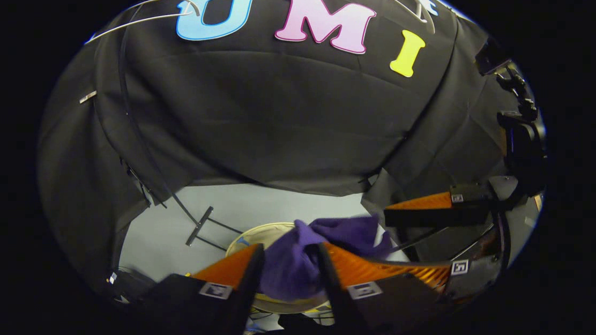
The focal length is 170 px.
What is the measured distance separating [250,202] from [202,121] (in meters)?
0.659

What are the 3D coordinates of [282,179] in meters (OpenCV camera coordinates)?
(-0.096, 0.082, 1.042)

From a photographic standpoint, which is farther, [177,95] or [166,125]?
[166,125]

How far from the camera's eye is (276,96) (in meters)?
0.616

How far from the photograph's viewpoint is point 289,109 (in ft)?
2.198

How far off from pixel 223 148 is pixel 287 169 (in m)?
0.380

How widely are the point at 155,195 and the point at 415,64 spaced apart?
5.445 feet

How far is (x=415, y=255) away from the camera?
90.2 cm

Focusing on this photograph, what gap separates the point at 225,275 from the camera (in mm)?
77

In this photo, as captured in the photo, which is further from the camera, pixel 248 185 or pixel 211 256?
pixel 248 185

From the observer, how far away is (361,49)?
1.535 feet

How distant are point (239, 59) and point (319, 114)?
0.419m

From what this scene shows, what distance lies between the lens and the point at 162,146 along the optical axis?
646 millimetres

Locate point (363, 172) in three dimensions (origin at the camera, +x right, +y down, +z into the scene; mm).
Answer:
(434, 41, 1085)

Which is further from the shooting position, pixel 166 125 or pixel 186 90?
pixel 166 125

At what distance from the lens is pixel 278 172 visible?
38.72 inches

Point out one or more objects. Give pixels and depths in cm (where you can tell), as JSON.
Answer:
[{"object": "light floor", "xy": [270, 206], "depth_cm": 107.3}, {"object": "purple garment", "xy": [291, 267]}, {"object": "laundry hamper", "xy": [261, 233], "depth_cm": 58.4}]

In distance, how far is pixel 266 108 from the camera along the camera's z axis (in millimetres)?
654
